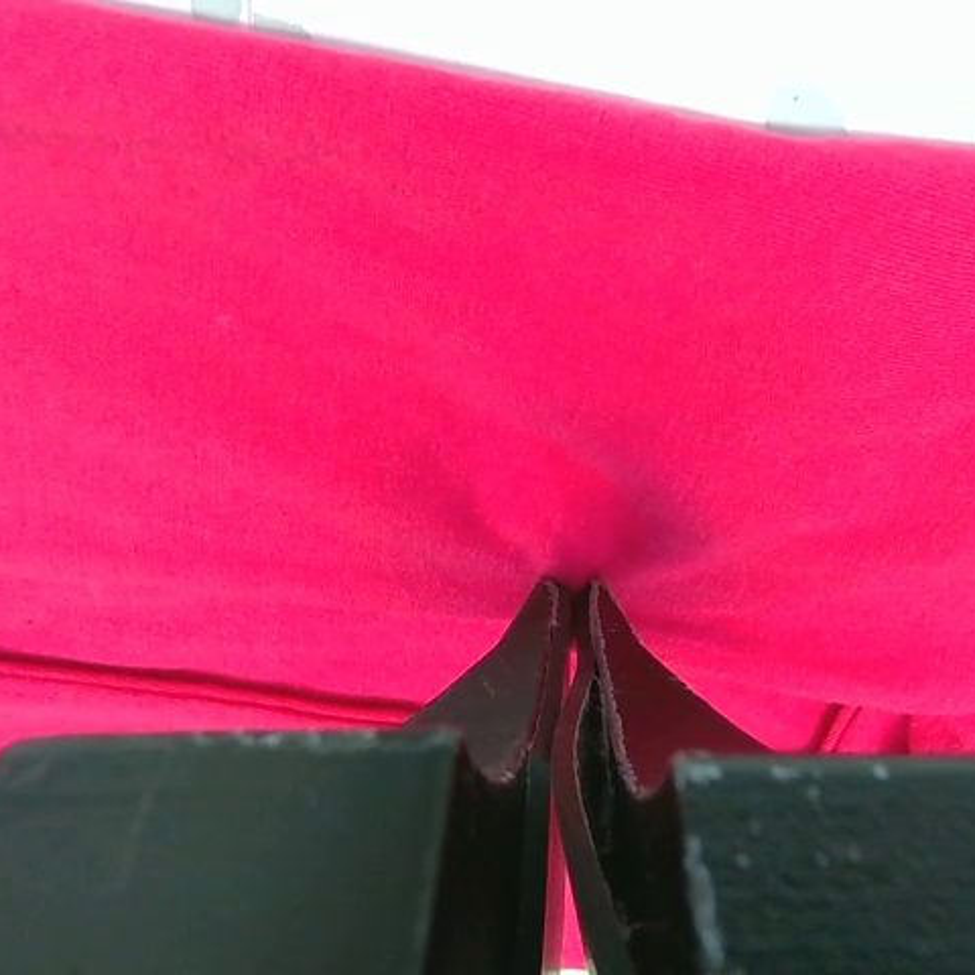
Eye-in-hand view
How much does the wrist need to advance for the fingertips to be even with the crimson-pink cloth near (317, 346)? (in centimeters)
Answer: roughly 1.2 centimeters
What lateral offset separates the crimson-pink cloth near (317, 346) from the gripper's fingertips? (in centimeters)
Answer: left: 3.8 centimeters
